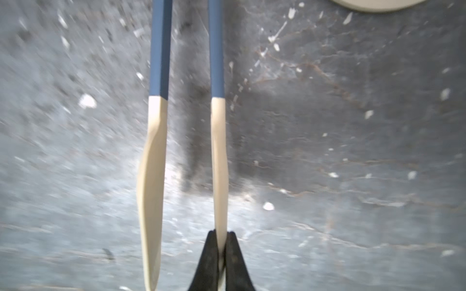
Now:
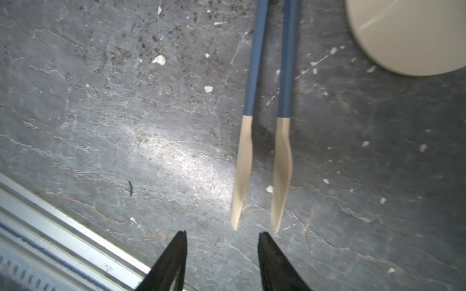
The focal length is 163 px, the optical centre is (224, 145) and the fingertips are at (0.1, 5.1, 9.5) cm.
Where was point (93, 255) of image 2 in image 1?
out of view
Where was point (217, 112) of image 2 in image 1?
[175, 139]
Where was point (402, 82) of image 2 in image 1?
[393, 21]
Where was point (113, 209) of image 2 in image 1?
[100, 283]
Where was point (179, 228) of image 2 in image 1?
[180, 281]
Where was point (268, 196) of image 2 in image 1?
[269, 215]
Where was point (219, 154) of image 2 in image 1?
[194, 186]
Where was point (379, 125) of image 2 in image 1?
[380, 85]
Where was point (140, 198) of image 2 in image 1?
[123, 263]
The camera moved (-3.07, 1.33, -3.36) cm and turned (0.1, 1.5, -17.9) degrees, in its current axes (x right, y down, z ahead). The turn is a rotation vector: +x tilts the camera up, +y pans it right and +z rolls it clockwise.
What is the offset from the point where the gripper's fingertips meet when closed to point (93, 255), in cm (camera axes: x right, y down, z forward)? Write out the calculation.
Same point in image 1: out of view, so can't triangulate
Depth ≈ 20.3 cm
Right of the camera ≈ -16.4 cm
Down from the camera ≈ 12.8 cm
From the fingertips = (right, down, depth) - fingertips = (-16.4, 12.8, 20.3) - (0.1, 5.1, 9.5) = (-16.5, 7.7, 10.8) cm
If I closed now, would that point be between the fingertips? no
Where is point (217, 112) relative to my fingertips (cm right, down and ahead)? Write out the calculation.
Same point in image 1: (175, 139)
Lens distortion: small
With the camera's turn undone = (175, 139) rotated by (-0.1, -1.5, 17.9) degrees = (175, 124)
Parallax in x = 175 - 217 = -42 px
Pixels from centre = 175 - 224 = -49 px
Depth = (focal length * move right - pixels from centre * move ahead) / parallax = (163 * (-3.07) - (-49) * (-3.36)) / (-42) = (-500.41 - 164.64) / (-42) = -665.05 / (-42) = 15.8 cm
Right of the camera ≈ -0.7 cm
Down from the camera ≈ -3.0 cm
From the fingertips = (right, down, depth) - fingertips = (-0.7, -3.0, 15.8) - (0.1, 5.1, 9.5) = (-0.8, -8.1, 6.3) cm
If I closed now, would that point be between the fingertips? no
